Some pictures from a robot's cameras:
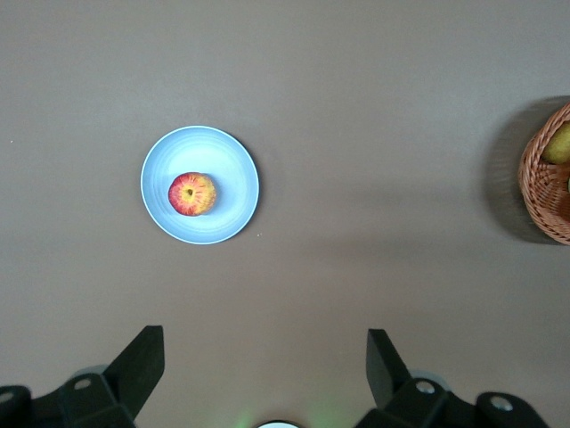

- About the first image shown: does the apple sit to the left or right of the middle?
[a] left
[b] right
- [a]
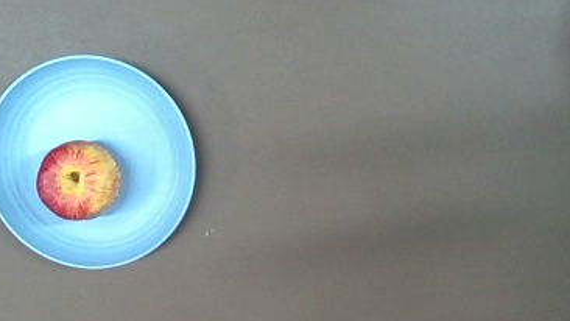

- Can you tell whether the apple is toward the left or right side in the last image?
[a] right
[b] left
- [b]
